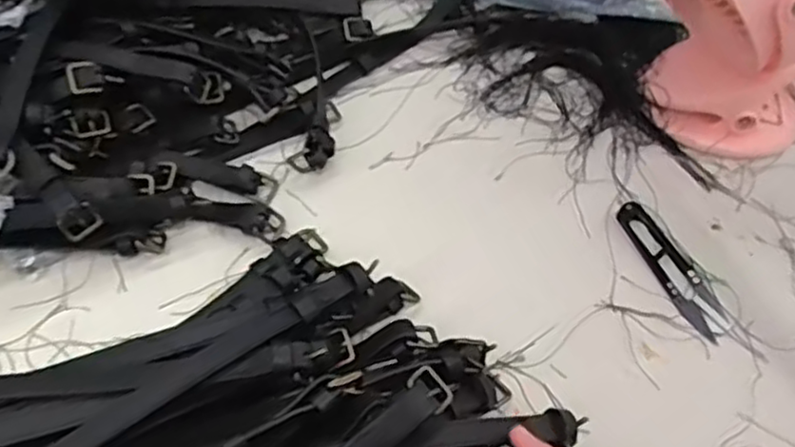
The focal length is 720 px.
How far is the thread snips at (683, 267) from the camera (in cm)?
46.1
